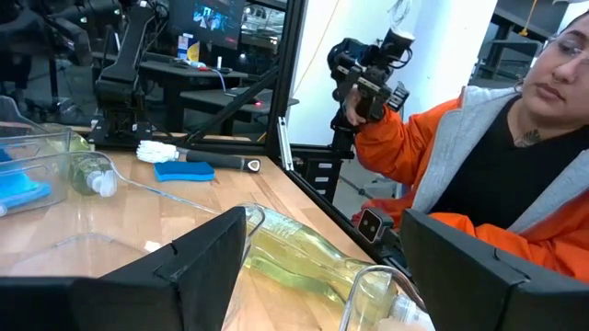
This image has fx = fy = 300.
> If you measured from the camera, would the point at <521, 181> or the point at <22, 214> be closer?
point at <22, 214>
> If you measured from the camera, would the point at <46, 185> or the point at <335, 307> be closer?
point at <335, 307>
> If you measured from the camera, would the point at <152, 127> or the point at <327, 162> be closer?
point at <152, 127>
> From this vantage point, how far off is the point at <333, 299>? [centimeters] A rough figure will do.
35
